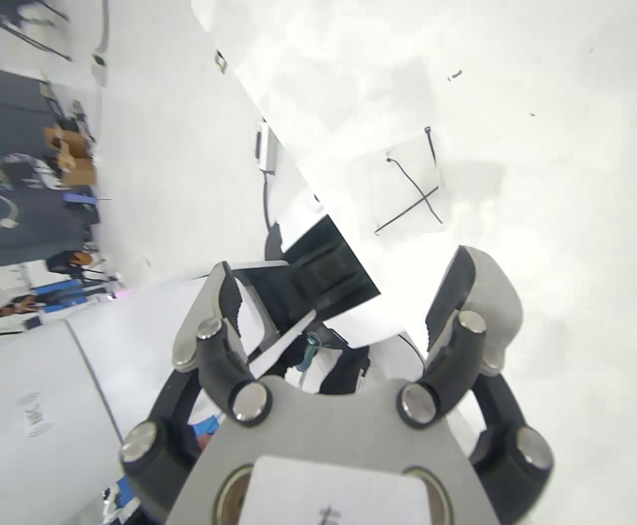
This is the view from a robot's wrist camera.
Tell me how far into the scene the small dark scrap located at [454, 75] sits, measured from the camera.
About 0.21m from the camera.
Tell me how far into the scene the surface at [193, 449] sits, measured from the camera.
About 0.06m from the camera.
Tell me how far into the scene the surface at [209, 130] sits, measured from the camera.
About 1.57m from the camera.
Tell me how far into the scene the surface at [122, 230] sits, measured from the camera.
About 3.22m from the camera.
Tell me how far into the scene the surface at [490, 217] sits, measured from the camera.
About 0.22m from the camera.
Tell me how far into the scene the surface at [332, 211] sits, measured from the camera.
About 0.33m from the camera.
